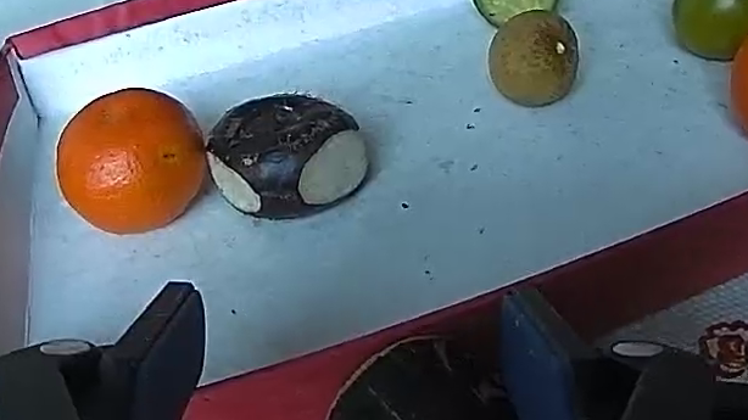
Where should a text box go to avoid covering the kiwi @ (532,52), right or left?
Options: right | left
left
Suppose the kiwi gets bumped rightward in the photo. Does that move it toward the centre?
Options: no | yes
no
